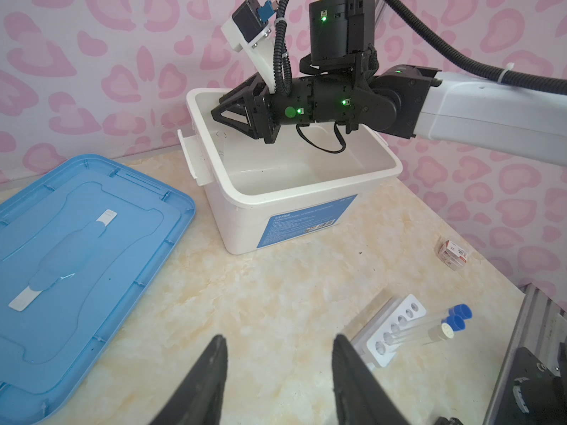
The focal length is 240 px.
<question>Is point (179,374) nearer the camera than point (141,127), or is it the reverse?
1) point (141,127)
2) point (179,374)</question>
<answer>2)</answer>
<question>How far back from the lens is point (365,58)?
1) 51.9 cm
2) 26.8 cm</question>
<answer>2)</answer>
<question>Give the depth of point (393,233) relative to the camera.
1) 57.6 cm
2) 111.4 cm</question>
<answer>1)</answer>
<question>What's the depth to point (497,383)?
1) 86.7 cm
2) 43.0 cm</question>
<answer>2)</answer>
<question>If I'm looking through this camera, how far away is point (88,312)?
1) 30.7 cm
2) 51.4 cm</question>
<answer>1)</answer>
